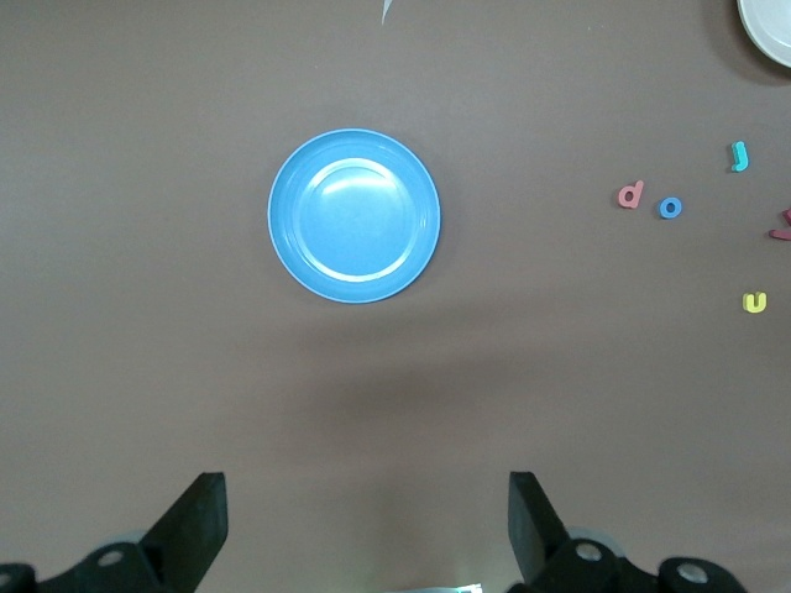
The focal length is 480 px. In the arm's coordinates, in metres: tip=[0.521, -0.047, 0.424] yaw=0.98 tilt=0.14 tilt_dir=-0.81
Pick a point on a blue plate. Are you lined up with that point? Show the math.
Blue plate: pixel (352, 198)
Where the gripper would land: (401, 275)
Error right in the picture ≈ -0.055 m
Error up in the picture ≈ 0.091 m
Picture right, in the arm's axes = (cos(yaw), sin(yaw)) = (cos(0.98), sin(0.98)) = (0.557, 0.830)
Picture up, in the arm's axes = (-sin(yaw), cos(yaw)) = (-0.830, 0.557)
Move = error right * picture right + error up * picture up = -0.055 * (0.557, 0.830) + 0.091 * (-0.830, 0.557) = (-0.106, 0.005) m
New position = tip + move = (0.521, -0.047) + (-0.106, 0.005) = (0.415, -0.042) m
Length of the move = sqrt((-0.106)^2 + 0.005^2) = 0.106 m
Lined up (within 0.02 m)? 0.106 >= 0.02, so no
